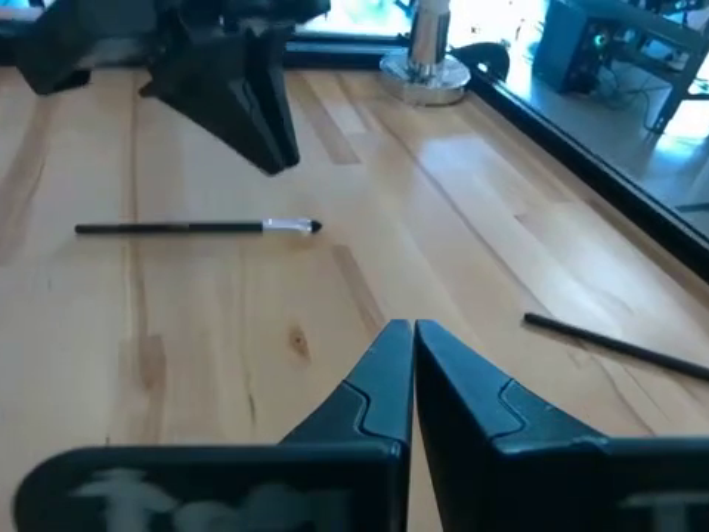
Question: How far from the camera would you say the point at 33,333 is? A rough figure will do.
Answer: 23 cm

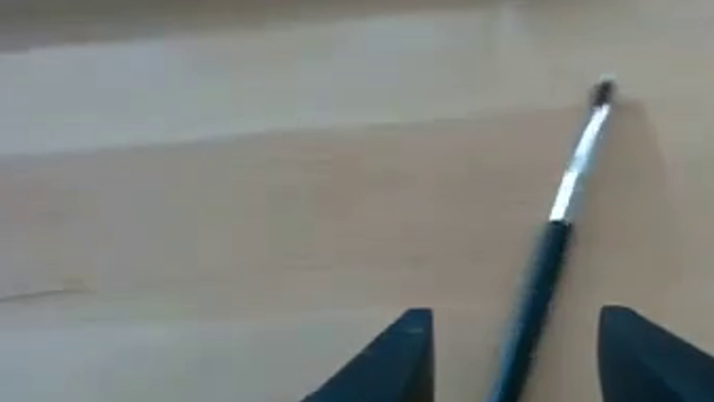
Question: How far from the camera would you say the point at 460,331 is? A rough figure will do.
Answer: 14 cm

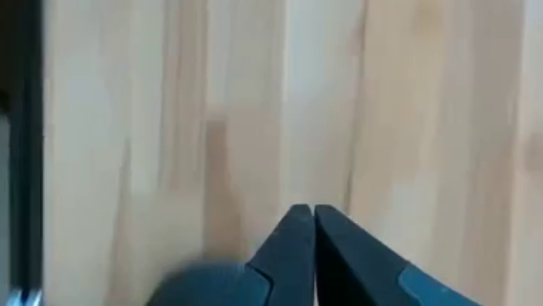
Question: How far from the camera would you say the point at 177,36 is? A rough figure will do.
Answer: 27 cm

